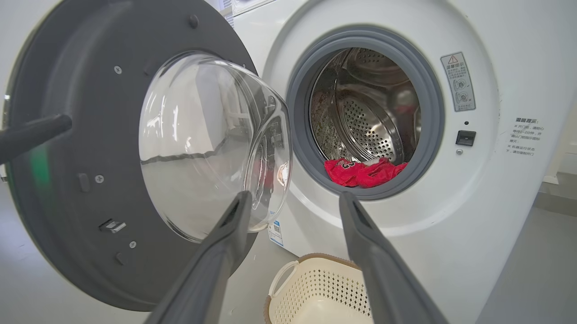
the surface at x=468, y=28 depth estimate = 0.270 metres
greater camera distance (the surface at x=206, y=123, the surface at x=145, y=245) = The surface at x=206, y=123
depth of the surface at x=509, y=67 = 0.253 metres
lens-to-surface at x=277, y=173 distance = 0.418 metres
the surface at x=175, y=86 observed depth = 0.258 metres
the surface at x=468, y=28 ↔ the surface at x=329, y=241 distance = 0.503 metres
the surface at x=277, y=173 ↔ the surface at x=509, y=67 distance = 0.355 metres
